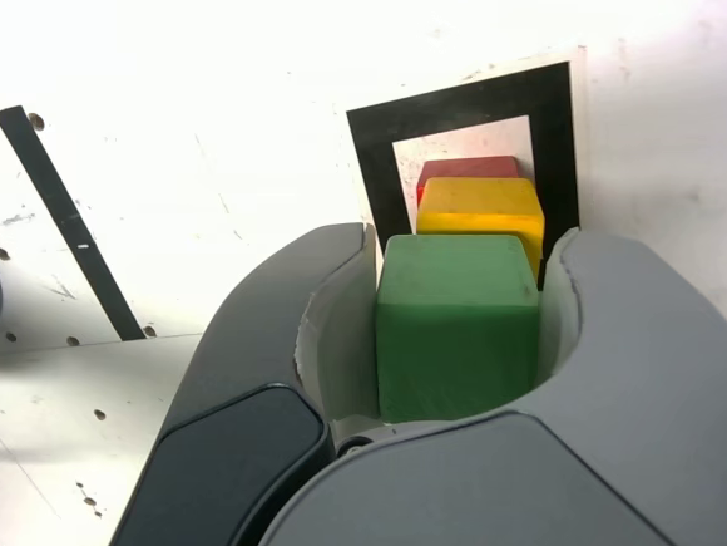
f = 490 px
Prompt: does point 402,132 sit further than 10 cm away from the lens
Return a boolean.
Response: true

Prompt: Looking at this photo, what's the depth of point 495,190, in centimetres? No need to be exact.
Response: In this image, the depth of point 495,190 is roughly 17 cm.

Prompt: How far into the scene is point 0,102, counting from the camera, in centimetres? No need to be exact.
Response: The distance from the camera to point 0,102 is 26 cm.

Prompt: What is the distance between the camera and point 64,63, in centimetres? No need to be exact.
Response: From where the picture was taken, point 64,63 is about 24 cm away.

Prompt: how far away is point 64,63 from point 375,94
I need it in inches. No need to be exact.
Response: The distance separating point 375,94 and point 64,63 is roughly 6 in.

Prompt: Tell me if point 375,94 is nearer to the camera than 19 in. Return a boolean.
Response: true

